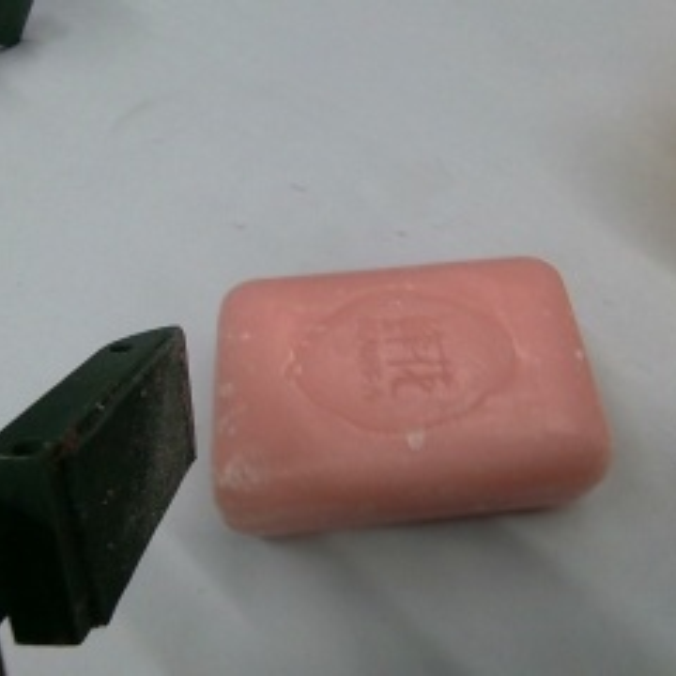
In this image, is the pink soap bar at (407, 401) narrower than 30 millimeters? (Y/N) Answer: N
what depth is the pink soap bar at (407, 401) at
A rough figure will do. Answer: 12 centimeters
